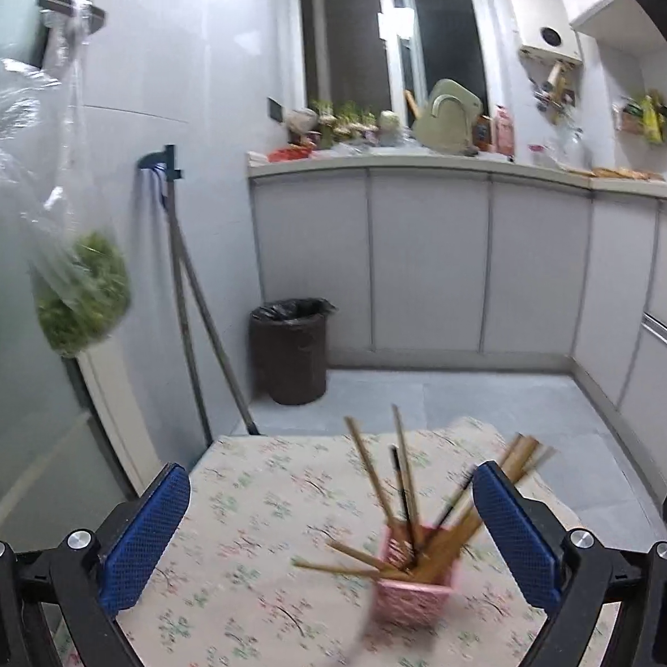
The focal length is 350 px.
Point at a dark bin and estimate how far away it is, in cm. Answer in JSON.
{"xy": [287, 333], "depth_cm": 102.1}
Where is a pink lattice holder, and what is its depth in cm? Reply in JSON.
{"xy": [407, 603], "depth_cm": 26.6}
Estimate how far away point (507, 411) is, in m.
1.04
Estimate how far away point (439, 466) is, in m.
0.49
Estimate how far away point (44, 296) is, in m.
0.22
